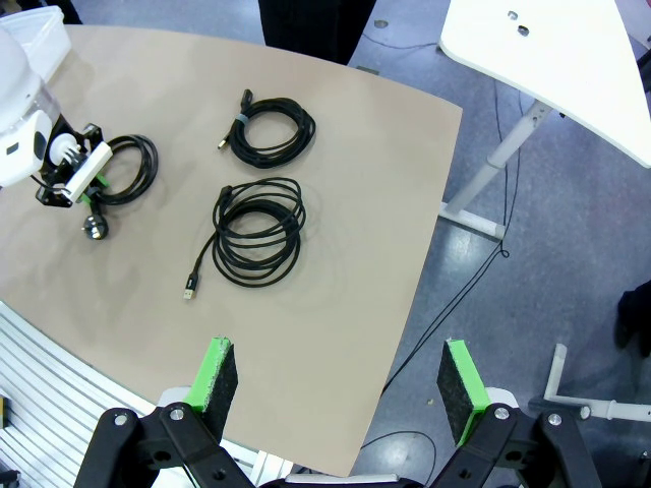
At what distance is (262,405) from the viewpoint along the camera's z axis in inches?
17.18

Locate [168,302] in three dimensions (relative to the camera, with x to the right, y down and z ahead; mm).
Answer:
(-215, 67, 466)

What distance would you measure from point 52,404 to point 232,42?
70.2 cm

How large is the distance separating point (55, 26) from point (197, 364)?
0.732 meters

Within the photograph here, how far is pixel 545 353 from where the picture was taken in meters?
1.345

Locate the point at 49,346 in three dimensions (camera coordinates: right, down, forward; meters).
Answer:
(-0.432, 0.144, 0.443)

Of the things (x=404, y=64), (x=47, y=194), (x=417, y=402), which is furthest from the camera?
(x=404, y=64)

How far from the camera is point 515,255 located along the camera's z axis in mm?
1455

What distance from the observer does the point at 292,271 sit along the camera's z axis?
0.484 metres

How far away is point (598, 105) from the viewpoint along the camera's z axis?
0.616 metres

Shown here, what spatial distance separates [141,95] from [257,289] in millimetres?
415

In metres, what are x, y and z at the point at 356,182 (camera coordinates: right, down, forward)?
(0.043, -0.102, 0.521)

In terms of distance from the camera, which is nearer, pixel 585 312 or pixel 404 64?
pixel 585 312

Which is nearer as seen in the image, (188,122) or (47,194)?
(47,194)

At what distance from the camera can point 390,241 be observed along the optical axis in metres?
0.500

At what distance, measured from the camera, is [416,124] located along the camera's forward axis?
0.553 meters

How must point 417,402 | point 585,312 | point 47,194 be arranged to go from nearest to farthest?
point 47,194
point 417,402
point 585,312

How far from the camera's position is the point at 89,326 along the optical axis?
0.449 m

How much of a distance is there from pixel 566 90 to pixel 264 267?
0.715 metres

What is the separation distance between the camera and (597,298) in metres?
1.410

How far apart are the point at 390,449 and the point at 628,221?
1715 mm

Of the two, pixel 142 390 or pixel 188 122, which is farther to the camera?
pixel 188 122

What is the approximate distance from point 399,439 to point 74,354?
1.187 m
